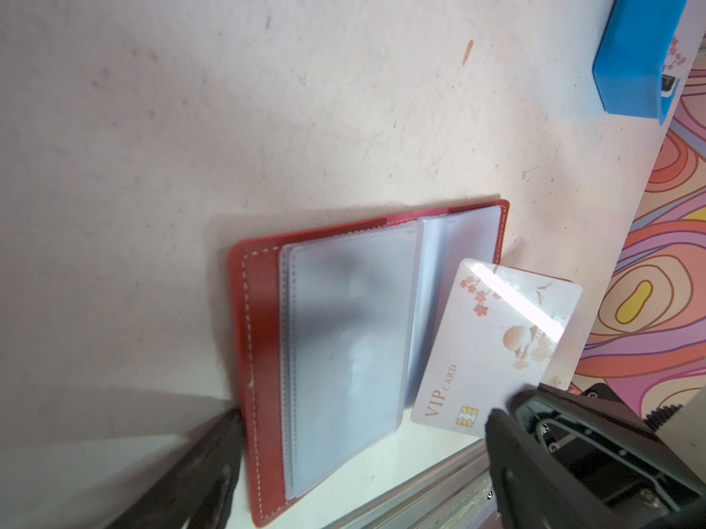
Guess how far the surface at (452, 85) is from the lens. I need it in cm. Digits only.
12

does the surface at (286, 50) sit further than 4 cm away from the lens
yes

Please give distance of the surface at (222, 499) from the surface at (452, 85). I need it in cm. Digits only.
15

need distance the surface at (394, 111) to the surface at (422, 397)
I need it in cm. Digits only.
12

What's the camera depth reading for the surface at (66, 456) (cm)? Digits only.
7

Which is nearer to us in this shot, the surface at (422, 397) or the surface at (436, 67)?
surface at (436, 67)

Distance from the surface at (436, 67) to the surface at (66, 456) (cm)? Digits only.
15

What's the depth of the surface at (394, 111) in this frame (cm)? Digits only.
10

